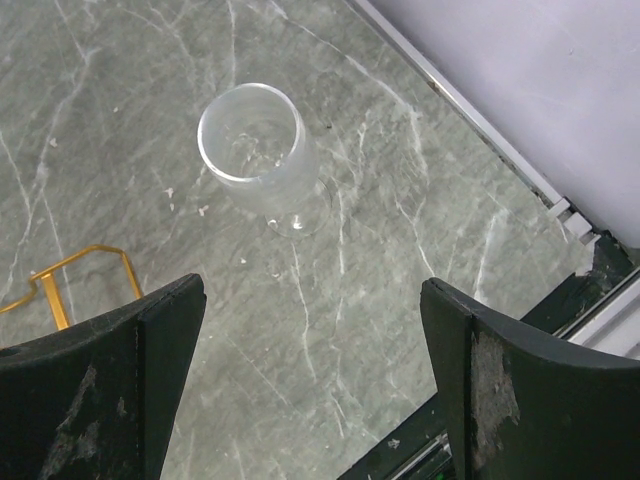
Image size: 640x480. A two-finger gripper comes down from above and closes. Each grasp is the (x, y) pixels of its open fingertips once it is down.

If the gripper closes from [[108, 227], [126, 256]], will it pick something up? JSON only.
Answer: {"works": false, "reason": "off_balance"}

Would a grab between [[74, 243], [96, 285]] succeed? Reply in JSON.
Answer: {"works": true}

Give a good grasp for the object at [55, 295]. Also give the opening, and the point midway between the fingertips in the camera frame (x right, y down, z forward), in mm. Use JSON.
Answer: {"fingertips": [[54, 261], [100, 328]], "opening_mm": 85, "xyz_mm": [-244, 56, 379]}

